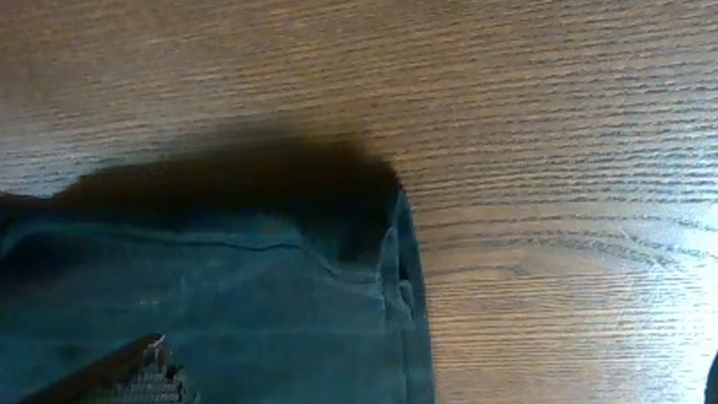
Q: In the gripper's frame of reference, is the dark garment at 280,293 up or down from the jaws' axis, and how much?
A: The gripper should go 2.4 in down.
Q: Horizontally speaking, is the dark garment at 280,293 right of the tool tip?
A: no
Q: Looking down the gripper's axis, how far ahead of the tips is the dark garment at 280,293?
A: I'd say 3.8 in.
